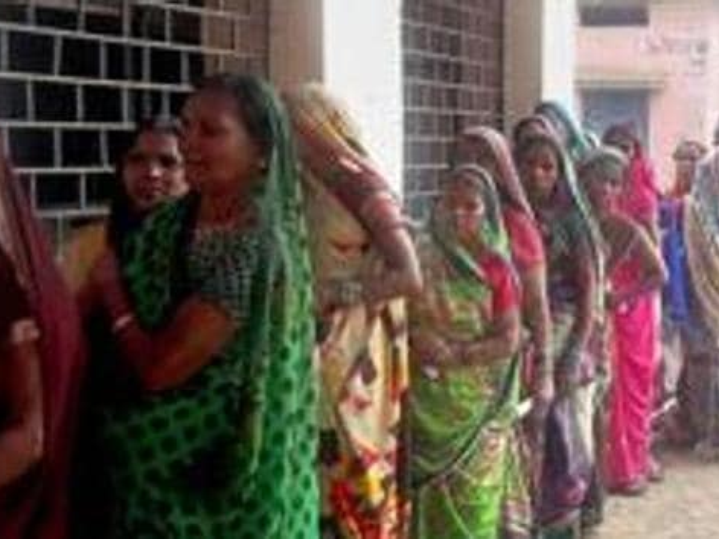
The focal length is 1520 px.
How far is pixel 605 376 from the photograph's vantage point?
6.02 meters

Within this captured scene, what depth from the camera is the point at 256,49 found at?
4.96 metres

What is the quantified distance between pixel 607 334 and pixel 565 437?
779 millimetres

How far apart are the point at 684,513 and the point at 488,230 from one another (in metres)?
2.30

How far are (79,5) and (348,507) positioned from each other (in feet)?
4.76

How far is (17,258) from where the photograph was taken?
8.31 ft

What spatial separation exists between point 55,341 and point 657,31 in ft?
61.3

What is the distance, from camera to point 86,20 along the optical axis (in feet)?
13.0

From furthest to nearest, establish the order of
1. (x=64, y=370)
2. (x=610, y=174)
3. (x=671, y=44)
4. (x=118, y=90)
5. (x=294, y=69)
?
(x=671, y=44), (x=610, y=174), (x=294, y=69), (x=118, y=90), (x=64, y=370)

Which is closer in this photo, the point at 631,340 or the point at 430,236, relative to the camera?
the point at 430,236

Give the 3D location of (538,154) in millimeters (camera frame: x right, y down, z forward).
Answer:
(623, -401, 5329)

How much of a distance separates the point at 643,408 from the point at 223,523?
168 inches

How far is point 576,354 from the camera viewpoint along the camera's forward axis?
540 centimetres

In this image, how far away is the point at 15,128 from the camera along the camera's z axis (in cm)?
366

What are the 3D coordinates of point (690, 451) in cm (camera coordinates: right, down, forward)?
(167, 92, 775)

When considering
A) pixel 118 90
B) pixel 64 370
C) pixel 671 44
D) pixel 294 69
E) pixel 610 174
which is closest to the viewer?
pixel 64 370

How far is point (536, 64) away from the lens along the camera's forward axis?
754 cm

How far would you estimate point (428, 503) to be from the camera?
14.8 feet

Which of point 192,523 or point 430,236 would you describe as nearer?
point 192,523

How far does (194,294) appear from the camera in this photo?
2.76 m

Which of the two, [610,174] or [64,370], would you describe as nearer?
[64,370]

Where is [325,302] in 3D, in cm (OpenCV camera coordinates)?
(-8, 8, 366)

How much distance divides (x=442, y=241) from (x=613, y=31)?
1649 centimetres
